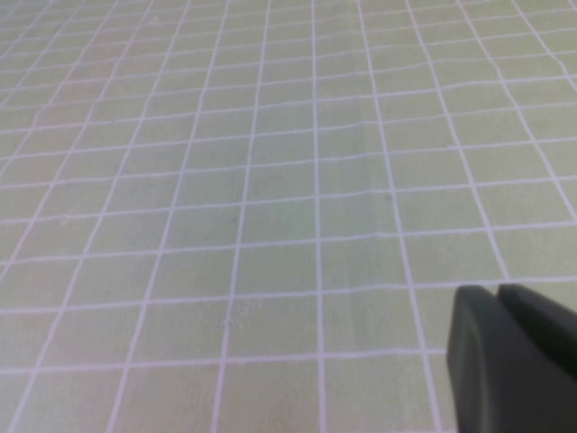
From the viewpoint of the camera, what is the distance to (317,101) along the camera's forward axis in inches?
20.21

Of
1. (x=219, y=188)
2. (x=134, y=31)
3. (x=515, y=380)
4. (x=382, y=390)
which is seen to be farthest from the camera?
(x=134, y=31)

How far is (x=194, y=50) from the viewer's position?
63.4cm

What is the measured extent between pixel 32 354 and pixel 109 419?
75mm

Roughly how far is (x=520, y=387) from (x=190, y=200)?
35.7 cm

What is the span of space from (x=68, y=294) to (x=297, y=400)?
0.169 meters

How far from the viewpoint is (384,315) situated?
12.27 inches

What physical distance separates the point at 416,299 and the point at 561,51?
0.353 meters

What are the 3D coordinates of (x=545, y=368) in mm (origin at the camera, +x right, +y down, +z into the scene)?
(38, 21, 82)

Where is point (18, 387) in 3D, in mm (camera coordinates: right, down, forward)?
(-144, 85, 295)

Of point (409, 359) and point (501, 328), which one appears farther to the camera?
point (409, 359)

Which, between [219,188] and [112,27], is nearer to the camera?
[219,188]

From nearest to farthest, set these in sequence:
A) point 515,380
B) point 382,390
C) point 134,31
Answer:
1. point 515,380
2. point 382,390
3. point 134,31

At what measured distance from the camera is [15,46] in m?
0.711

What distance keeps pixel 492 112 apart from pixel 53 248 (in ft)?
1.190

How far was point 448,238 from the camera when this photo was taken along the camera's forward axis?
0.353 meters

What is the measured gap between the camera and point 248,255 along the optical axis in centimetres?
36.2

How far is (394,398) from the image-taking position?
271 millimetres

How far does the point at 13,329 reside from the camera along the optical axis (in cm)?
33.2

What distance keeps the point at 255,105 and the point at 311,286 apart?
0.244 m

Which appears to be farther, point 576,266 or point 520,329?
point 576,266

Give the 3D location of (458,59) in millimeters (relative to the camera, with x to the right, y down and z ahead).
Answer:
(169, -166, 543)

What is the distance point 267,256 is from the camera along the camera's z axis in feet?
1.179
